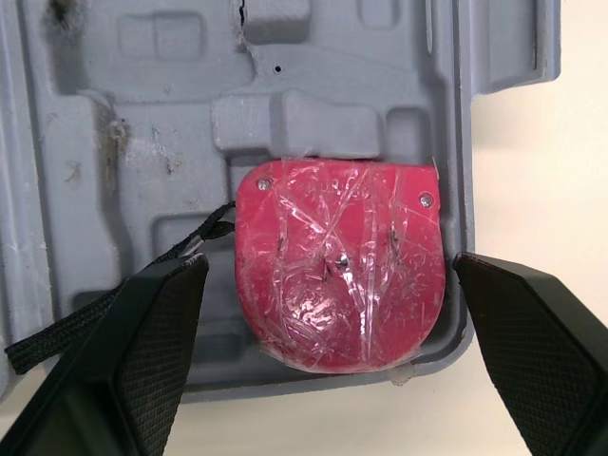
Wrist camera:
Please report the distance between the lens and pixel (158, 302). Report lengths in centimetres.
Approximately 6.8 centimetres.
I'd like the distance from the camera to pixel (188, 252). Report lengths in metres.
Approximately 0.106 metres.
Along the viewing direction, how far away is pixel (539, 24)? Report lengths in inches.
Approximately 3.7 inches.
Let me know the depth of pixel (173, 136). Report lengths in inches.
Approximately 4.2 inches.
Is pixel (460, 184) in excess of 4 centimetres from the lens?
Yes.
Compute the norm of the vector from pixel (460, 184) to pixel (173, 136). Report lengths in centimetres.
Approximately 8.5 centimetres.
